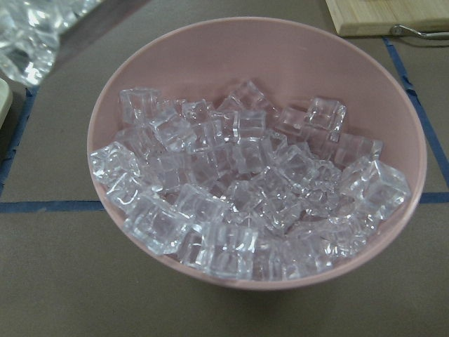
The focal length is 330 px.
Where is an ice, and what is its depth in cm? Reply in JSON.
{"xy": [139, 100], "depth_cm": 23.3}
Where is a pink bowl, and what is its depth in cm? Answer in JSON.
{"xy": [293, 60], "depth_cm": 25.8}
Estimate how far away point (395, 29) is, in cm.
38.5
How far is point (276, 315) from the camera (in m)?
0.233
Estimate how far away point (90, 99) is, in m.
0.338
